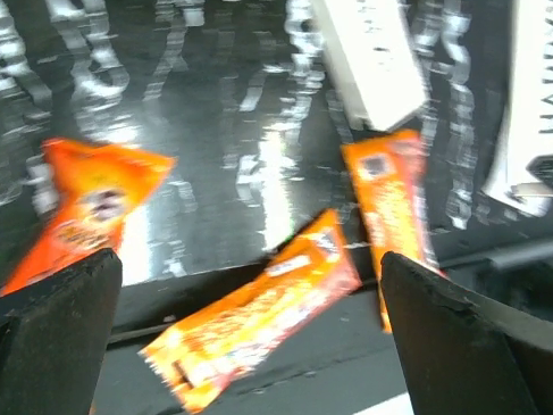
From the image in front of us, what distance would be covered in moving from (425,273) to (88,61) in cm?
24.1

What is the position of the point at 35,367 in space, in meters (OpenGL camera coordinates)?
(-0.049, -0.032, -0.087)

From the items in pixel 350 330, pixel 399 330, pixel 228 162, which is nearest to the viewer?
pixel 399 330

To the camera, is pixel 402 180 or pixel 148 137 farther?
pixel 402 180

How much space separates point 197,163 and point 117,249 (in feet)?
0.27

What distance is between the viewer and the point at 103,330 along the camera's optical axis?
5.07 inches

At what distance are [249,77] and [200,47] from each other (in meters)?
0.04

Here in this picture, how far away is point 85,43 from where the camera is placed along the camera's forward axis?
266mm

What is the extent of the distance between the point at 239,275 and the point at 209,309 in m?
0.04

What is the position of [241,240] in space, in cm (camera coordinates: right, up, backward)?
(-2.7, -2.5, -33.9)

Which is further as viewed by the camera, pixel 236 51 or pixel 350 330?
pixel 350 330

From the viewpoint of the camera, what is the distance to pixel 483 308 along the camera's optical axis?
0.316ft

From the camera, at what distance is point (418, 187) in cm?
42.3

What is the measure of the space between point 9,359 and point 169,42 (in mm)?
255

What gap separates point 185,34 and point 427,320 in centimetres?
25.3

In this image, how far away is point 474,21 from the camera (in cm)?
43.0

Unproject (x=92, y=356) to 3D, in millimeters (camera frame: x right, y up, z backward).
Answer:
(-51, -41, -120)

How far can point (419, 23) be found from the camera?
39.6 centimetres

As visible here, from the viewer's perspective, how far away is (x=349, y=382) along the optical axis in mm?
409

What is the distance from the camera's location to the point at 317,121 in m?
0.36

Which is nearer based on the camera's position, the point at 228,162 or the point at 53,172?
the point at 53,172

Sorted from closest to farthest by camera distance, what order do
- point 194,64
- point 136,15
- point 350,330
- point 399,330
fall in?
point 399,330, point 136,15, point 194,64, point 350,330

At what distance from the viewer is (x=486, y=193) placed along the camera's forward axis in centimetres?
47.4
